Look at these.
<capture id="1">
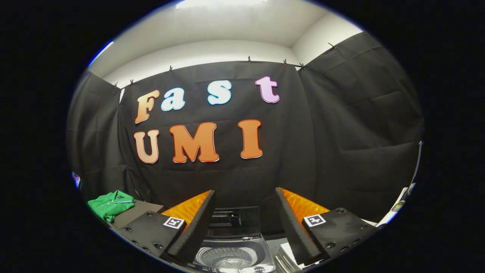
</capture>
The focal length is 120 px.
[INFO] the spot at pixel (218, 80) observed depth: 97.0 centimeters
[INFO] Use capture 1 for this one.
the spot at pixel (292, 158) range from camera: 97.6 centimeters
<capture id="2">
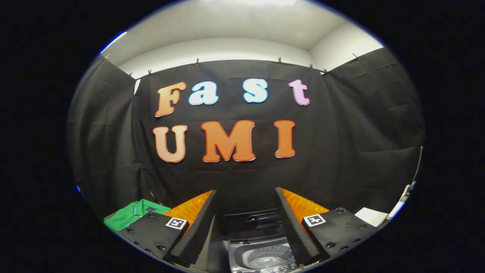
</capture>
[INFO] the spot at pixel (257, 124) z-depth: 93.0 centimeters
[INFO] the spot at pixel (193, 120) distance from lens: 90.6 centimeters
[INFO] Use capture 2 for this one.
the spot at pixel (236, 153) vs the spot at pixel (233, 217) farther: the spot at pixel (236, 153)
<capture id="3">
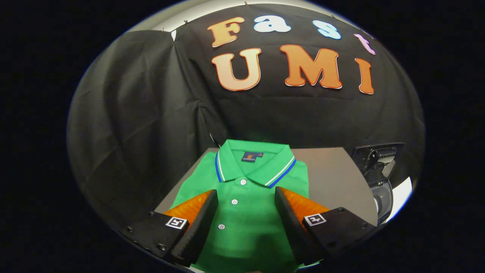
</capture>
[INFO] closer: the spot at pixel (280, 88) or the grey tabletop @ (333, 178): the grey tabletop @ (333, 178)
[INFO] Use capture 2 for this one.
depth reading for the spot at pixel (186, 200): 92.1 centimeters
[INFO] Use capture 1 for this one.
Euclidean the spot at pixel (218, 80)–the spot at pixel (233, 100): 27.9 centimeters
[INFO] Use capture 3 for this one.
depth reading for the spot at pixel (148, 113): 61.4 centimeters
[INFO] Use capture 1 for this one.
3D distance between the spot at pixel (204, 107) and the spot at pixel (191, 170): 59.6 centimeters
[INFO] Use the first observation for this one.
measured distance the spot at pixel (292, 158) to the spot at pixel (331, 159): 33.4 centimeters
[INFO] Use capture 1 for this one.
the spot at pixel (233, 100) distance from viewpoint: 96.2 centimeters
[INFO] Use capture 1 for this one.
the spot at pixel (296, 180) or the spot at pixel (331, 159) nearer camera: the spot at pixel (331, 159)
